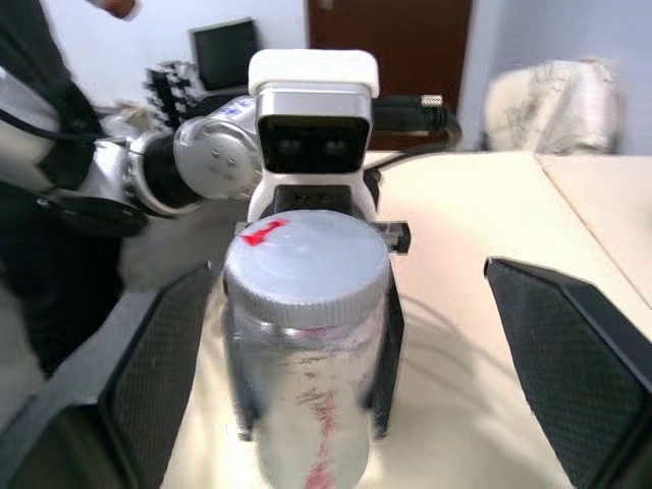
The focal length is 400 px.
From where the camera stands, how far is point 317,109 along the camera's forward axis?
0.449 ft

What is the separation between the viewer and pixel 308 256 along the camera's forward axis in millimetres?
100

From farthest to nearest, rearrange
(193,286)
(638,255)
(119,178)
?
(638,255) → (119,178) → (193,286)

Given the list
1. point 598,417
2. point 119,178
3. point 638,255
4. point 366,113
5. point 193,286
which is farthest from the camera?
point 638,255

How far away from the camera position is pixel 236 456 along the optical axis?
0.835 feet

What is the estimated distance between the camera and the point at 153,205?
0.975 ft

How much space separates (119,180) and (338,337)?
25.8 centimetres

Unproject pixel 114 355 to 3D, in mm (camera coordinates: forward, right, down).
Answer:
(59, -30, 17)

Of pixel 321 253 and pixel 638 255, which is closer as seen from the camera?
pixel 321 253

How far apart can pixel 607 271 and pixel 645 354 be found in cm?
40.1

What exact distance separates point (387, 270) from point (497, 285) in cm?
2.7

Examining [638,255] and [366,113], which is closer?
[366,113]

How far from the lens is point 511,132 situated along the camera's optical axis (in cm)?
119.8

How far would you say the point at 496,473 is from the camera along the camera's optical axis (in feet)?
0.781

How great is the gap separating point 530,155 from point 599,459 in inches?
25.45

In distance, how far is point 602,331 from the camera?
0.209ft

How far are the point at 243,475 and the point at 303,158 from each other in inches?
7.90

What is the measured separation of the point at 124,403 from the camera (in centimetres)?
5.7

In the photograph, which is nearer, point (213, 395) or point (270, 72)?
point (270, 72)

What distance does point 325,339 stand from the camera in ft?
0.307

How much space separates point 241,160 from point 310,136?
0.119 m

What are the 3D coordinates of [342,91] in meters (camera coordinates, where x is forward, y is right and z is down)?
(0.141, 0.008, -0.052)

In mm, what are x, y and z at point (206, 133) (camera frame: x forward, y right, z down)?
(253, -72, -67)
